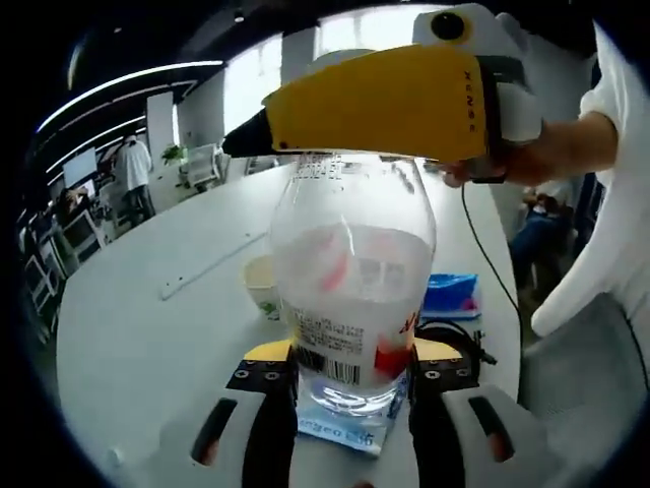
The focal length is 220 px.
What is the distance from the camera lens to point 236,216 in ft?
1.938

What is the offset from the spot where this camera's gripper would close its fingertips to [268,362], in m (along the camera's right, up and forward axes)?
(-0.033, -0.001, -0.040)

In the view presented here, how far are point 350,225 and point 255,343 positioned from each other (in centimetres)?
25.8

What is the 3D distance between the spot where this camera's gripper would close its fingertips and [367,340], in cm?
5.5

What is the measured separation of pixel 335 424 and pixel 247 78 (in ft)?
14.001

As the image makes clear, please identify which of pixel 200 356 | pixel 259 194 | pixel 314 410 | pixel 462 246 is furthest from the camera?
pixel 259 194

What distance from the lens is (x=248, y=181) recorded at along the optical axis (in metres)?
0.917

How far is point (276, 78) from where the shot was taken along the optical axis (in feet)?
7.686

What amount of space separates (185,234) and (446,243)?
2.326 feet

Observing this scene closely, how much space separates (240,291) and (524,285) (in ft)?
6.036

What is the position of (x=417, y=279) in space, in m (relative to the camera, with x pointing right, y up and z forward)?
(0.025, -0.010, 0.073)

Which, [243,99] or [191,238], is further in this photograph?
[243,99]

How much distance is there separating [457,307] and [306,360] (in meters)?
0.291

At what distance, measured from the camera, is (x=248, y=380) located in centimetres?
7.0

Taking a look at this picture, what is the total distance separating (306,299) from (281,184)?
87.3 centimetres

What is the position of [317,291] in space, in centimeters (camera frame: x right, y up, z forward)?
(-1.0, -1.4, 7.2)

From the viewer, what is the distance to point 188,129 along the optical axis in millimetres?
3829

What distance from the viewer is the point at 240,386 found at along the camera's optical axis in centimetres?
6.5

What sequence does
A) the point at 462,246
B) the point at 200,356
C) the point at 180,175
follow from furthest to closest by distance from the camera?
the point at 180,175 > the point at 462,246 > the point at 200,356

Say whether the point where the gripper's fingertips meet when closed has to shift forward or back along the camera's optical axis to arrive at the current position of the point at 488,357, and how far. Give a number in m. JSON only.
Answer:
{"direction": "forward", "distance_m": 0.083}

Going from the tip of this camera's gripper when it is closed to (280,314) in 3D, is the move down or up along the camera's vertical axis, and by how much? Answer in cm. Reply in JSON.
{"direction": "down", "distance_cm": 3.4}

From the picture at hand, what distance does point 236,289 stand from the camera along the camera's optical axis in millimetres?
337

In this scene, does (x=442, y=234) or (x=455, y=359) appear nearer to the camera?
(x=455, y=359)

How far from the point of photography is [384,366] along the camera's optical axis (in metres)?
0.083

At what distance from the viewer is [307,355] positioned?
8.8 centimetres

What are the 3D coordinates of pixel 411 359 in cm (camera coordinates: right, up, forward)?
(3.2, -5.3, 9.2)

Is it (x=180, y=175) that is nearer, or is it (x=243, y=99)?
(x=180, y=175)
